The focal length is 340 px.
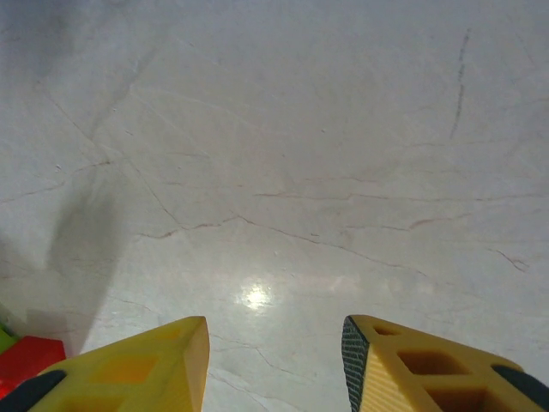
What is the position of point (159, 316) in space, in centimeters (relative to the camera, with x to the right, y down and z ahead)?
(-7.2, 7.1, 21.9)

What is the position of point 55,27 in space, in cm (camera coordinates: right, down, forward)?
(-11.4, -9.5, 17.7)

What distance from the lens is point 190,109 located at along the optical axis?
176 millimetres

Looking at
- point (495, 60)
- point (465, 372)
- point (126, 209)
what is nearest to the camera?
point (465, 372)

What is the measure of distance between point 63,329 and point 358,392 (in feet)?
0.778

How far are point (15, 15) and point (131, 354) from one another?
0.669 feet

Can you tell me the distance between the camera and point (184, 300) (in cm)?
21.1

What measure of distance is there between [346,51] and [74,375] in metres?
0.155

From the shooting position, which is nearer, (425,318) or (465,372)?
(465,372)

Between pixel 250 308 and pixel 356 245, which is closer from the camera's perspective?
pixel 356 245

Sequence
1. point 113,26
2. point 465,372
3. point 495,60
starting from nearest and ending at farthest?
point 465,372
point 495,60
point 113,26

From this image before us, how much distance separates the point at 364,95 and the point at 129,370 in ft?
0.468

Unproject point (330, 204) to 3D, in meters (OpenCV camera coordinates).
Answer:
(0.031, -0.001, 0.175)

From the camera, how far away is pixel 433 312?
18.1cm

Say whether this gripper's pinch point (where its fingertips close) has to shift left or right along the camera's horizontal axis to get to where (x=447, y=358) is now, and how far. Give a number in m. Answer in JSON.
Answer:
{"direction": "right", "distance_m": 0.034}

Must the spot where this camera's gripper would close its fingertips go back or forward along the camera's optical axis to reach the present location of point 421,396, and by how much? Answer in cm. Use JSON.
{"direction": "back", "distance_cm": 3.9}

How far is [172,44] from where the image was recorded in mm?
168

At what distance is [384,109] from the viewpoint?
0.157 meters

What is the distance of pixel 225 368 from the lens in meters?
0.220

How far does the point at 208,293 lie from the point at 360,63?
153 mm

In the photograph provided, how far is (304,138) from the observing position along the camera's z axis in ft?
0.552

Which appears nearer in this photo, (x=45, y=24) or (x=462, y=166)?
(x=462, y=166)

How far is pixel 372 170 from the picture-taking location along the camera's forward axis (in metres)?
0.166

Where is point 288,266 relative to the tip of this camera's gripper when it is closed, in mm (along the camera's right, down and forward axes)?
(9, -2, 97)

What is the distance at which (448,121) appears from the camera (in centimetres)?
15.3

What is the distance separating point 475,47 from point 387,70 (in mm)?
37

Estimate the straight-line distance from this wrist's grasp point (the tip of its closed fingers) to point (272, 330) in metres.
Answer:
0.119
